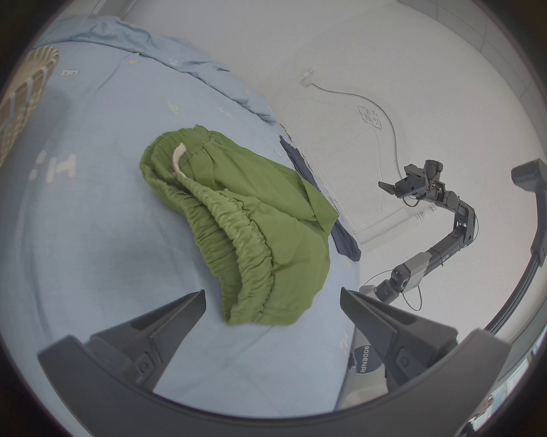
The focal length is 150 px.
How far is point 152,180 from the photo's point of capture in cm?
10.1

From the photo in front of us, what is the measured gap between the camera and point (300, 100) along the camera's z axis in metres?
1.00

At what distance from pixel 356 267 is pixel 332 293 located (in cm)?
36.8

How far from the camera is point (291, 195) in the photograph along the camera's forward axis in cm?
26.9

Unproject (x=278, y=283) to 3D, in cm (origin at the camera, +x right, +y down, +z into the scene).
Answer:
(0.4, 5.0, 10.9)

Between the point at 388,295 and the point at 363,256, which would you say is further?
the point at 363,256

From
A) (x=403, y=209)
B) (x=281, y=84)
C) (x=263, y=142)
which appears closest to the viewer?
(x=263, y=142)

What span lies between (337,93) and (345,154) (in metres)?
0.50

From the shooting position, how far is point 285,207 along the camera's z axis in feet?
0.73

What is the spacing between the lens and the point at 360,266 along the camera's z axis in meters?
0.64

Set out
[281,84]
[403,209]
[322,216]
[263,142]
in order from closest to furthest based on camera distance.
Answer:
[322,216], [263,142], [403,209], [281,84]

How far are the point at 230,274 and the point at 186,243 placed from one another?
5.6 centimetres

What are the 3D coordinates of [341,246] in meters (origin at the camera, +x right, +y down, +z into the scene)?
(0.256, 0.105, 0.524)

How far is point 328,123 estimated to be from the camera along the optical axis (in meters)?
0.91

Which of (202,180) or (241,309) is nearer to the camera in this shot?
(241,309)

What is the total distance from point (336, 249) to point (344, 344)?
0.31 meters

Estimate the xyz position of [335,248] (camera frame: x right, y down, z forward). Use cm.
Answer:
(21.0, 10.0, 47.4)

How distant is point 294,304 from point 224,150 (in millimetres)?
188

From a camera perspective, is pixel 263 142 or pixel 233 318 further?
pixel 263 142

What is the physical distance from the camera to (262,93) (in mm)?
1278

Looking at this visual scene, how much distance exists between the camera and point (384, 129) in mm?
714

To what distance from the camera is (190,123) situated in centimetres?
21.9

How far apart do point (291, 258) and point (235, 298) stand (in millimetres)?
57
